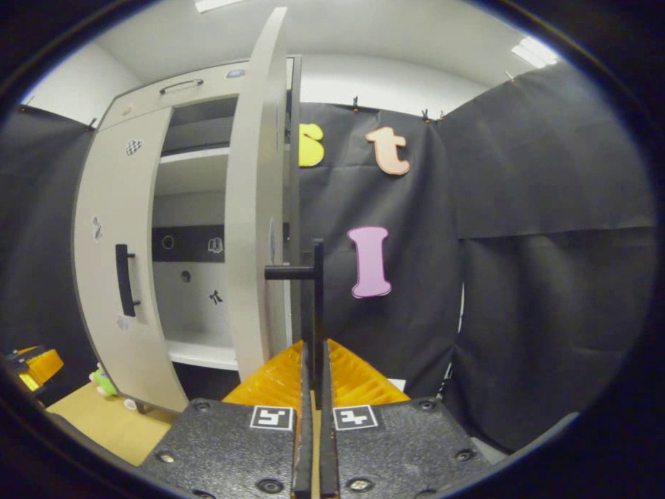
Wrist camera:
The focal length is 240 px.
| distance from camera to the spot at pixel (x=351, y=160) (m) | 0.920 |
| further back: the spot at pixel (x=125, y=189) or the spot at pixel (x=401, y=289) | spot at pixel (x=401, y=289) |
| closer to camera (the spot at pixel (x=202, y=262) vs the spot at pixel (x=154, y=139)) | spot at pixel (x=154, y=139) |
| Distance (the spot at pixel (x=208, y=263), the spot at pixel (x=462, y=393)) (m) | 1.398 |
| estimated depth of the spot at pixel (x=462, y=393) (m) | 0.876 |
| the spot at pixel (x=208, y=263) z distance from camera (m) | 0.600 |
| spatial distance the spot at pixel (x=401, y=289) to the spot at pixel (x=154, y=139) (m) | 0.994 |
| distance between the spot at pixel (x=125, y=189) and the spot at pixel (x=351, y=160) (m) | 0.840 |
